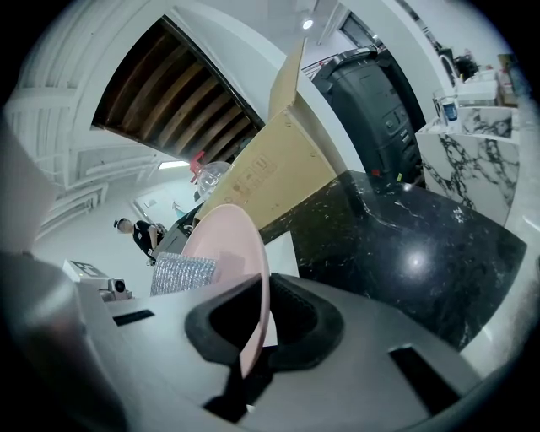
What's the camera depth reading for the spot at pixel (x=275, y=201)? Give it in inches. Leave out the unit.
18.5
What's the camera depth reading for the spot at pixel (x=177, y=114)? Give it in inches. Leave out the unit.
46.8
What's the camera depth reading for the spot at pixel (x=308, y=251)? Give it in inches. Leave out the unit.
10.2
What's the camera depth reading for the spot at pixel (x=332, y=241)? Give it in inches. Leave out the unit.
9.1
